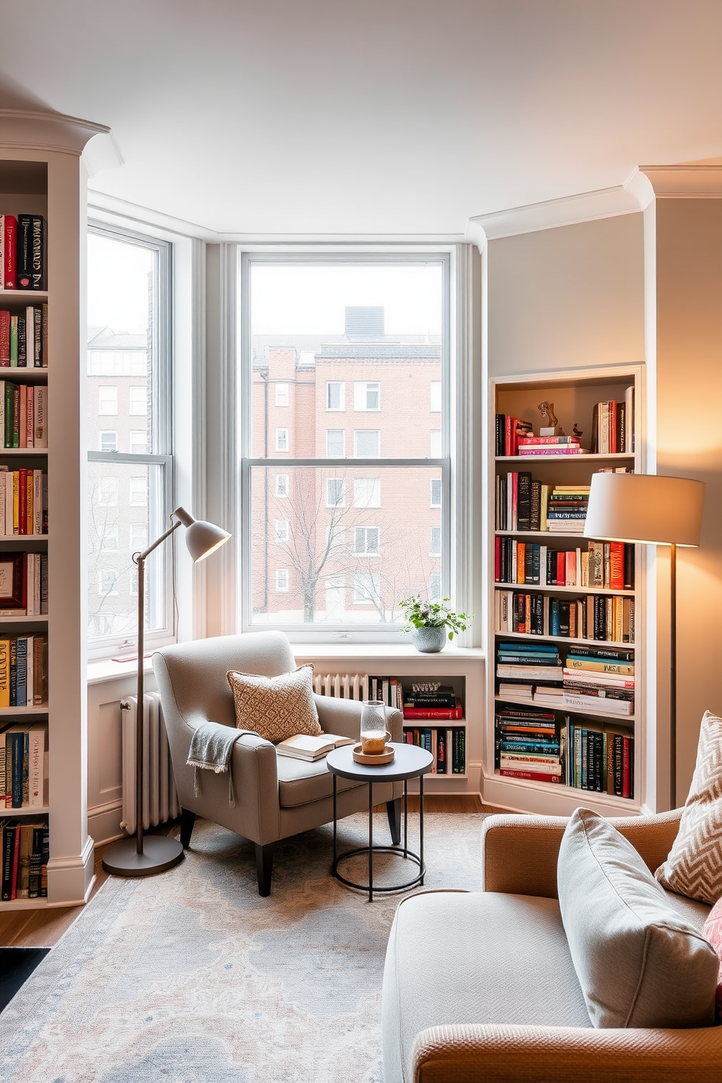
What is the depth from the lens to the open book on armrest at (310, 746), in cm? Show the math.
Edge pixels: (278, 743), (354, 743)
True span across the line of sight ≈ 32.3 cm
Span in pixels = 354 − 278 = 76 px
Focal length ≈ 730 px
Distance from the camera = focal length × true span / span in pixels = 730 × 32.3 / 76 = 310.2 cm
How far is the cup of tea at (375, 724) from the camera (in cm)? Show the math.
Edge pixels: (375, 700), (375, 755)
True span across the line of sight ≈ 21.2 cm
Span in pixels = 755 − 700 = 55 px
Distance from the camera = focal length × true span / span in pixels = 730 × 21.2 / 55 = 281.4 cm
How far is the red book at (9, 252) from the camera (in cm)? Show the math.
Edge pixels: (9, 215), (8, 289)
True span across the line of sight ≈ 28.6 cm
Span in pixels = √((9 − 8)² + (289 − 215)²) = 74 px
Distance from the camera = focal length × true span / span in pixels = 730 × 28.6 / 74 = 282.1 cm
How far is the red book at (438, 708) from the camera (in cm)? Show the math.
Edge pixels: (403, 711), (462, 708)
True span across the line of sight ≈ 30.8 cm
Span in pixels = √((462 − 403)² + (711 − 708)²) = 59 px
Distance from the camera = focal length × true span / span in pixels = 730 × 30.8 / 59 = 381.1 cm
